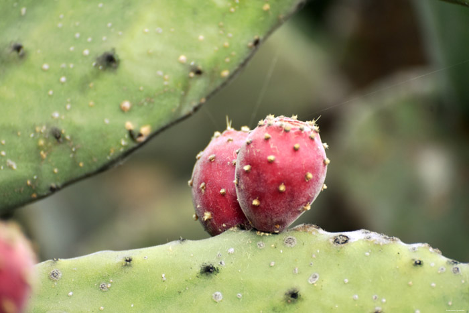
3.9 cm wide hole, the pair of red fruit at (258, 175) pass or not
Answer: No.
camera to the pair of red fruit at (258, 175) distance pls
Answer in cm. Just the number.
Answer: 47.2
